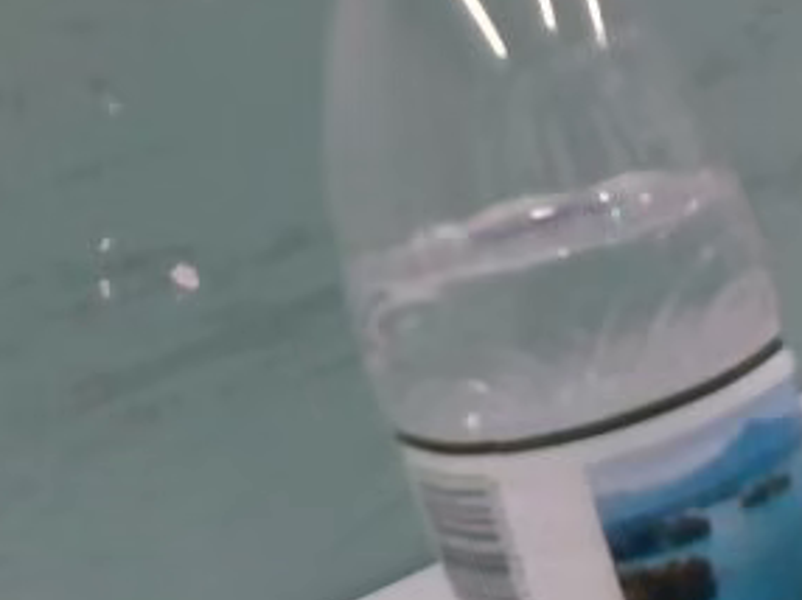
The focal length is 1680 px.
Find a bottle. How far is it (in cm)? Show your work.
Pixel: (559, 290)
Opposite edges: (369, 368), (761, 242)
Apparent span = √((761 − 369)² + (368 − 242)²) = 412 px
Physical span ≈ 6.2 cm
Distance = focal length × physical span ÷ apparent span = 1680 × 6.2 ÷ 412 = 25.3 cm
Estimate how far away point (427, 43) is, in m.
0.245
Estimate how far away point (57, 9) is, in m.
0.514
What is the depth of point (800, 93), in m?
0.631
